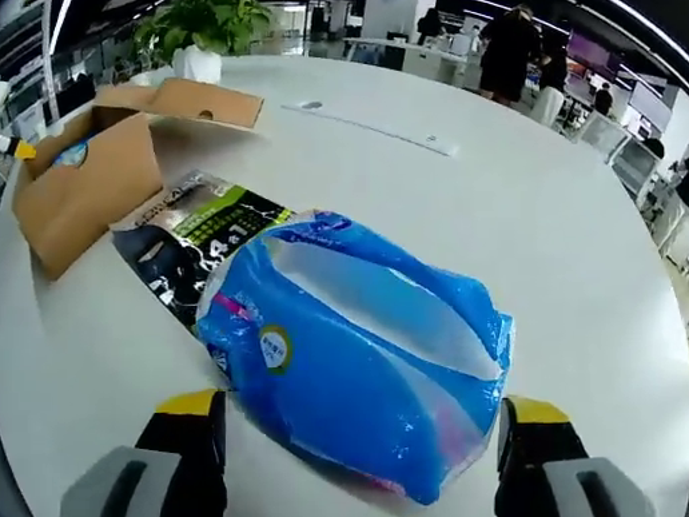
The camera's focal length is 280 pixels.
A string stretched from pixel [234, 449] to pixel [582, 265] would measure 331 millimetres.
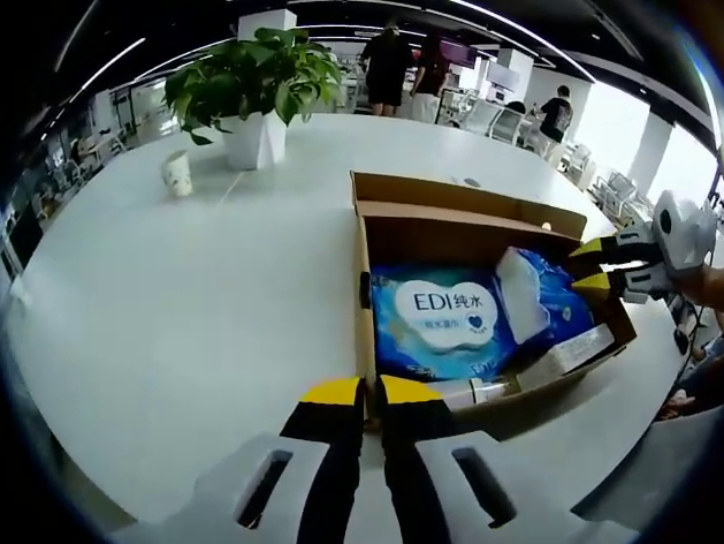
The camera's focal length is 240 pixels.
A string stretched from pixel [230, 398] to pixel [203, 350] would measure 58 millimetres.
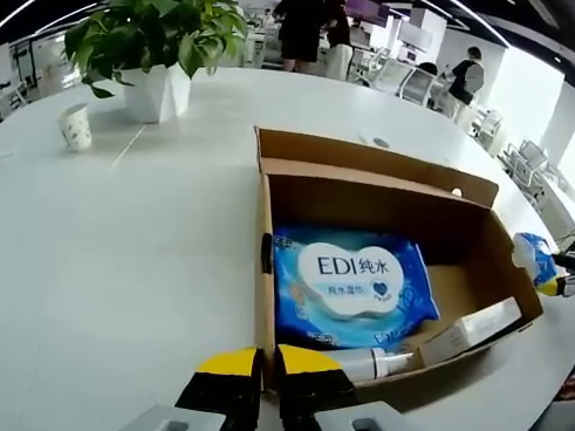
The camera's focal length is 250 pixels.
A string stretched from pixel [124, 216] to pixel [72, 135] would measure 262 millimetres.
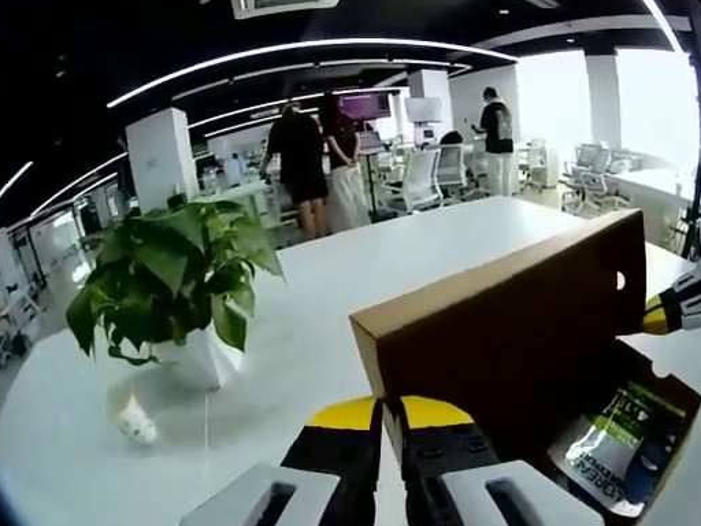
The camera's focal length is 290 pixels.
A string stretched from pixel [144, 270] to pixel [311, 66] would measure 5677 millimetres.
